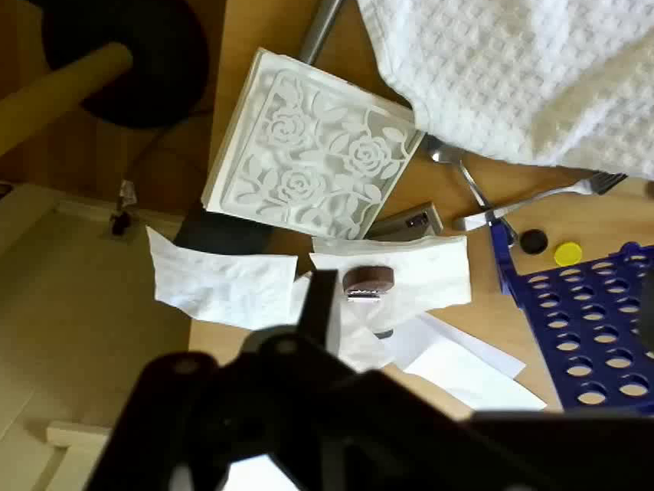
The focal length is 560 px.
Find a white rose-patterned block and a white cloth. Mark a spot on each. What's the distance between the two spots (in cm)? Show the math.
White rose-patterned block: pixel (321, 141), depth ≈ 53.7 cm
White cloth: pixel (532, 32), depth ≈ 52.9 cm
Gap in the image plane ≈ 22.4 cm
Depth gap = 53.7 − 52.9 = 0.8 cm
Distance = √(gap in the image plane² + depth gap²) = √(22.4² + 0.8²) = 22.4 cm
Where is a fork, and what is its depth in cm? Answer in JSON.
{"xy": [596, 185], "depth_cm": 62.1}
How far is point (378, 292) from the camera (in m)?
0.634
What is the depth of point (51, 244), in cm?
132.4
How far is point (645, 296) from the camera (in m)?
0.157
